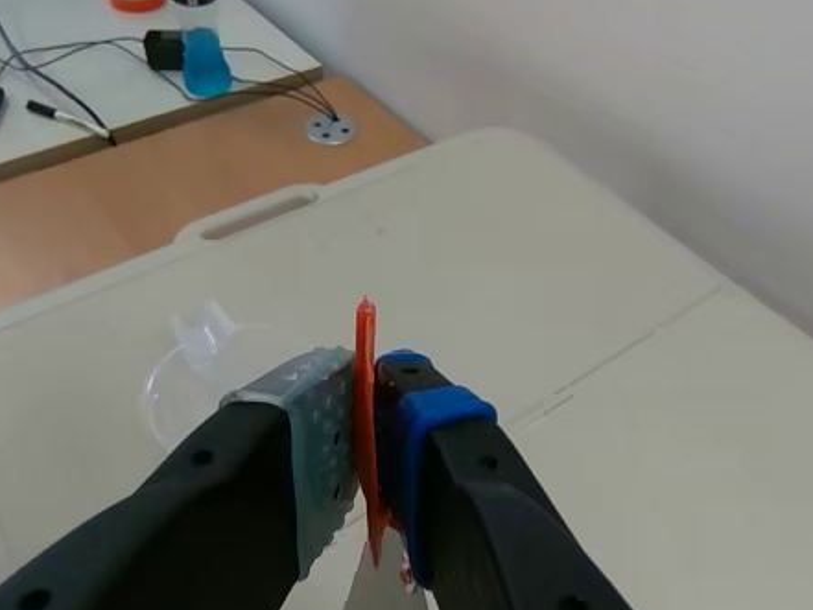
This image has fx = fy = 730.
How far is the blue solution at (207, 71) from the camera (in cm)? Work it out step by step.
Real size ≈ 9.3 cm
Edges: (207, 28), (207, 96)
Size in the image = 96 - 28 = 68 px
Depth = focal length × real size / size in the image = 730 × 9.3 / 68 = 99.8 cm
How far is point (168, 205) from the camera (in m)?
0.91
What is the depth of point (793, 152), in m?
0.63
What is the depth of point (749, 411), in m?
0.50
